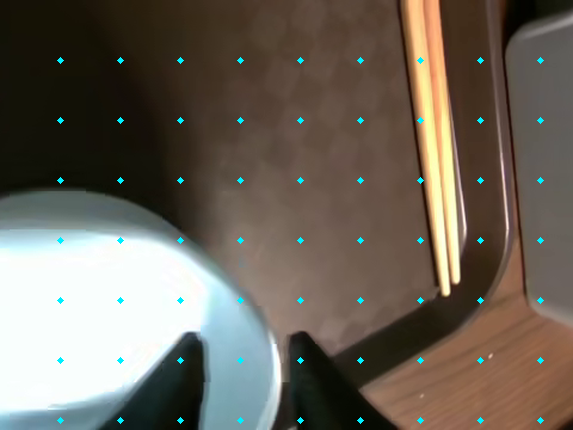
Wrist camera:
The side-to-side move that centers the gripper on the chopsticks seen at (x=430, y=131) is 8.3 centimeters right.
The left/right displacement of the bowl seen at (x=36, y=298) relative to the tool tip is 6.6 centimeters left.
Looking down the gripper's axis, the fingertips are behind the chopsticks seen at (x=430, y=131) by 9.8 centimeters.
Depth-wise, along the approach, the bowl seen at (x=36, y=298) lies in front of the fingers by 2.9 centimeters.
